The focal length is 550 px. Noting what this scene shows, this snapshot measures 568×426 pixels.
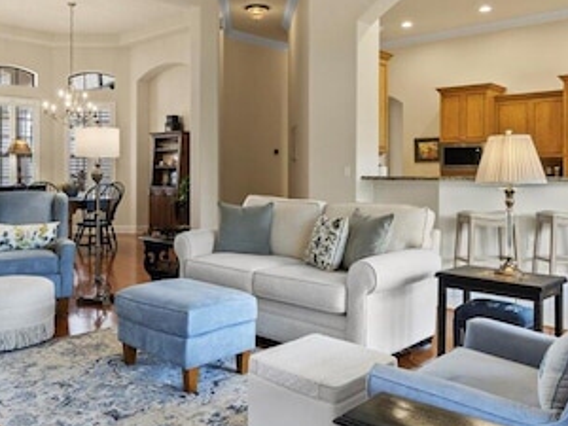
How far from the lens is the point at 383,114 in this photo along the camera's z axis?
8.42 metres

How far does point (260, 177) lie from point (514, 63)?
15.1 feet

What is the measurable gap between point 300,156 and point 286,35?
4077 millimetres

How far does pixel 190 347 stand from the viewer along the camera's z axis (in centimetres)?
306

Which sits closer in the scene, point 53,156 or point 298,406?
point 298,406

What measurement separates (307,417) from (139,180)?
8.27 m

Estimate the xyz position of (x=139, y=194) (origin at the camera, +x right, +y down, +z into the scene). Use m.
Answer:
(-2.63, -0.38, 9.96)

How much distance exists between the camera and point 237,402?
306cm

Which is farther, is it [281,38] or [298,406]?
[281,38]

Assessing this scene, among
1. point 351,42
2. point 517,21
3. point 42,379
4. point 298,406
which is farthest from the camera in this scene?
point 517,21

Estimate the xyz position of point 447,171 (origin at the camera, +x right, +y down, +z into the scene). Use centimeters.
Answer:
(260, -70, 889)

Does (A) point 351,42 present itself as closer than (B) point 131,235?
Yes

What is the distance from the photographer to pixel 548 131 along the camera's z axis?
330 inches

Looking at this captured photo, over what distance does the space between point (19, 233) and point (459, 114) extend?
694 cm

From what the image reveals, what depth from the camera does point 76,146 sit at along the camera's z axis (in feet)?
17.2

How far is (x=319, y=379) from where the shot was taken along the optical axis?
2.22 m

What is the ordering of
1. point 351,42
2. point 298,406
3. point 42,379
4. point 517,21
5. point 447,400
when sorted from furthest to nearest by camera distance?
point 517,21
point 351,42
point 42,379
point 298,406
point 447,400

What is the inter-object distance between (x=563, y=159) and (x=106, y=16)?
721 cm

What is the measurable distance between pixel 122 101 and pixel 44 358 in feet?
23.1

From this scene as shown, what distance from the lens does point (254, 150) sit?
31.9 ft

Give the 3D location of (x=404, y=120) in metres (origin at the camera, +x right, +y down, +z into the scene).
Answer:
(2.16, -1.71, 9.93)

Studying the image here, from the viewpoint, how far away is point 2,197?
494 cm

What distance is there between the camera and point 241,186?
9.57m
